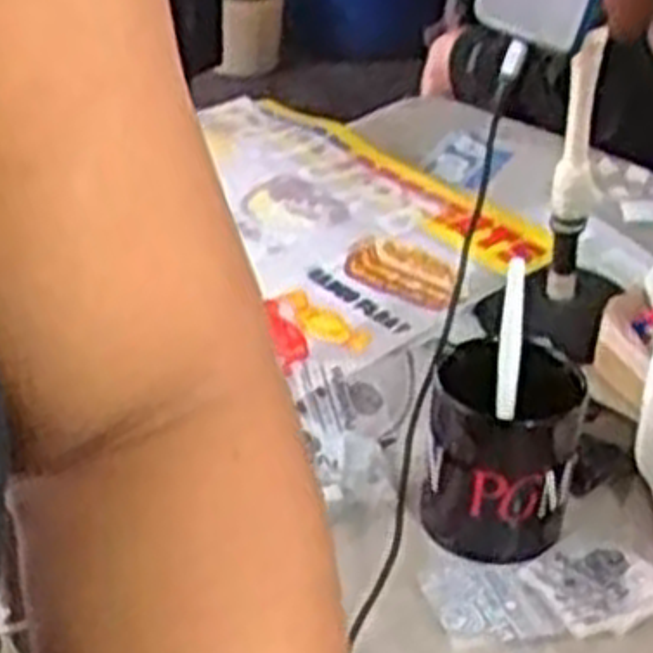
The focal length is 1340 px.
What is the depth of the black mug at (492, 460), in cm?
73.3
